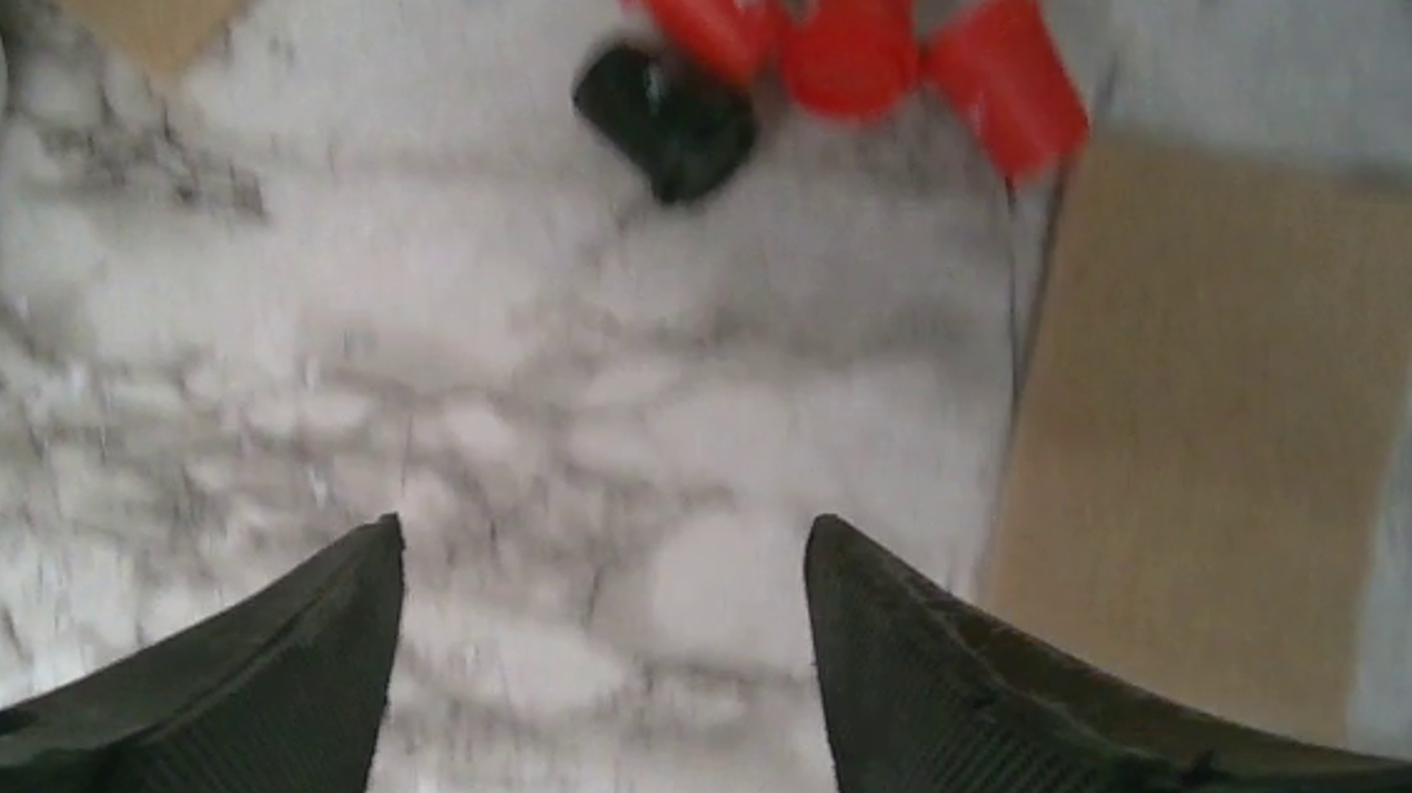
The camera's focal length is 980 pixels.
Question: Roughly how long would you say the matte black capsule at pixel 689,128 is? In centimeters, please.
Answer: I'd say 4.6 cm.

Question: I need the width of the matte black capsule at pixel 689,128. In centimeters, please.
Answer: About 2.8 cm.

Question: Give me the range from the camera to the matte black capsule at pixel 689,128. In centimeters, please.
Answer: 24.2 cm or so.

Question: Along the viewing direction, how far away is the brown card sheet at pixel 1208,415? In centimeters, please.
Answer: Estimated at 26.1 cm.

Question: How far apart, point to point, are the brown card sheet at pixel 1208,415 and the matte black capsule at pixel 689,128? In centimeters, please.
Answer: roughly 15.9 cm

